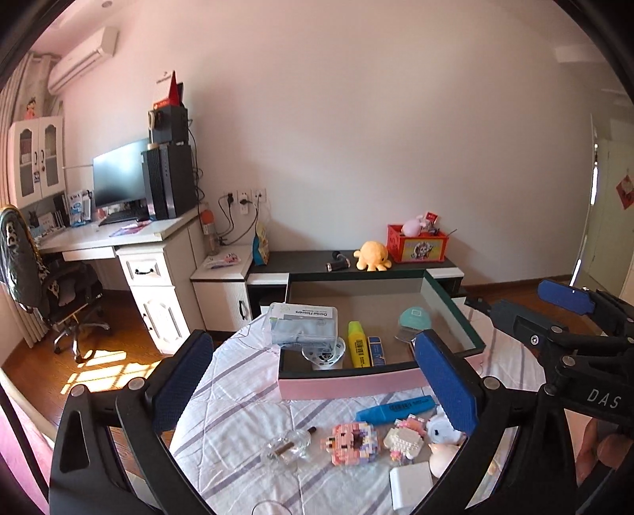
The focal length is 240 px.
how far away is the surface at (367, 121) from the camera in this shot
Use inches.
about 46.7 inches
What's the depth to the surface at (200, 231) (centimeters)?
about 125.2 centimeters
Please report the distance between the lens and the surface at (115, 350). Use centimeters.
about 111.1 centimeters
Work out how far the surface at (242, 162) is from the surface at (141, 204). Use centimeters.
about 70.6 centimeters
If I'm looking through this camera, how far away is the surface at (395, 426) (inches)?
about 8.8 inches
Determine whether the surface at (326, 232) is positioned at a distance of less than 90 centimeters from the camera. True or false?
false
